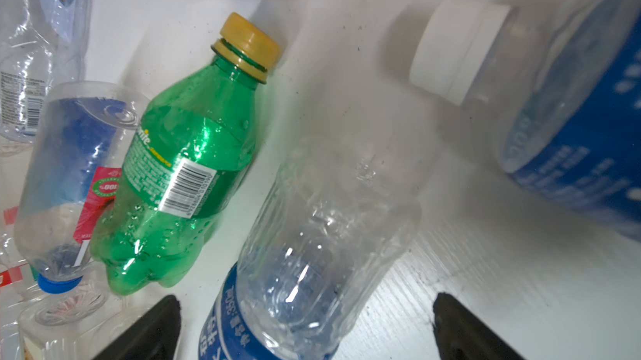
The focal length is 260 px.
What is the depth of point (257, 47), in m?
0.133
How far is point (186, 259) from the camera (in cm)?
16.5
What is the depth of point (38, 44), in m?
0.214
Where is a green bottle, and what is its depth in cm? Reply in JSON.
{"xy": [188, 157], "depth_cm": 13.1}
